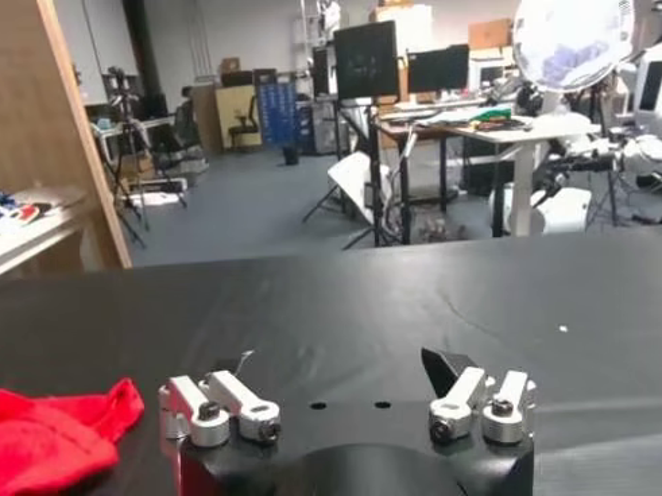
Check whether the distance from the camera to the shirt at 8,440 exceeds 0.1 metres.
Yes
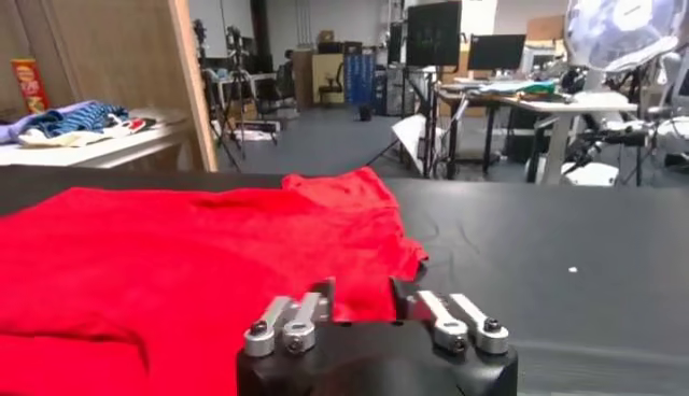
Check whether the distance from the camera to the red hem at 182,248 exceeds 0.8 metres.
No
